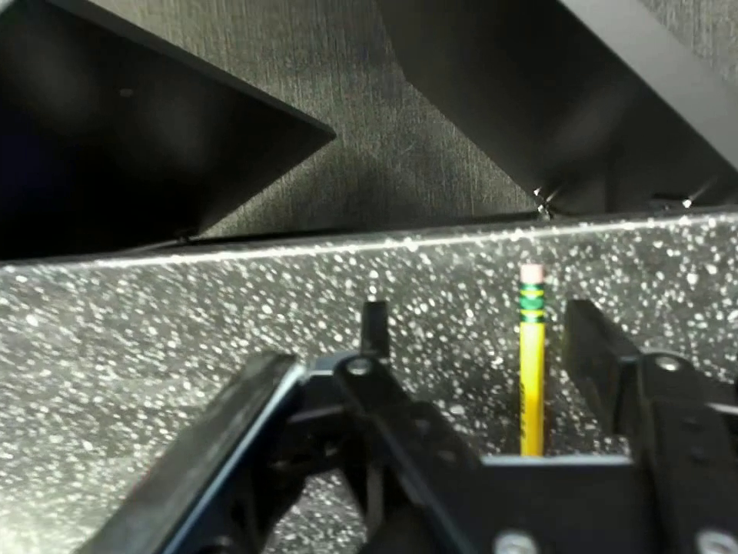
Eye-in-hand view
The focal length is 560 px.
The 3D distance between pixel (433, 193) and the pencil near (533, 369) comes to 888 millimetres.
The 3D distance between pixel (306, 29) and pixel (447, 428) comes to 1072 millimetres.
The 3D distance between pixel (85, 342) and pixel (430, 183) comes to 882 millimetres.
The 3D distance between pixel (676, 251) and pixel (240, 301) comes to 153 millimetres.
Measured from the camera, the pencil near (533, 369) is 189 millimetres away.
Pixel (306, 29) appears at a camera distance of 1047 millimetres.
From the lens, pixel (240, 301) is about 213 millimetres away.
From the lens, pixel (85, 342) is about 226 millimetres away.
